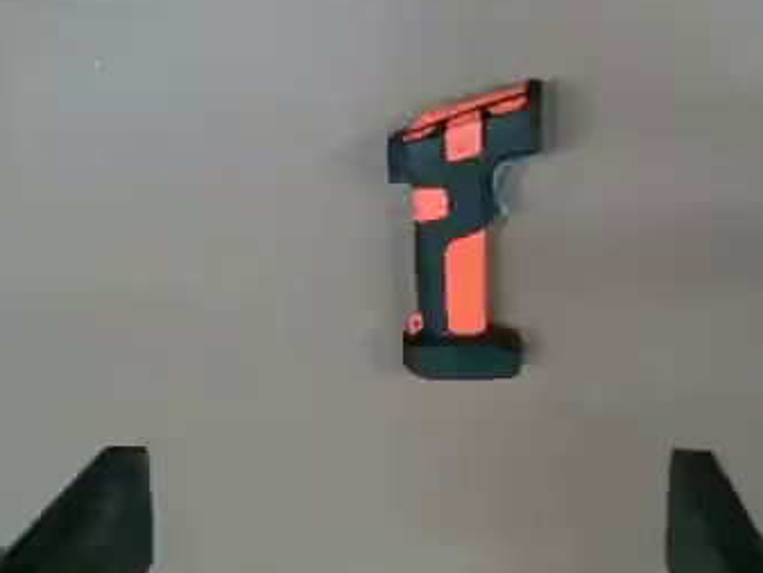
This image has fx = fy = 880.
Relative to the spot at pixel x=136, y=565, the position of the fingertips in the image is higher.
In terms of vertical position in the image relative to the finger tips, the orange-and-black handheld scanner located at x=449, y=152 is further up.
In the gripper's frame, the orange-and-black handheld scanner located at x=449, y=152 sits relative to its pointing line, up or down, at 1.7 centimetres up.
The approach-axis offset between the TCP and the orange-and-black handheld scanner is 39.2 centimetres.
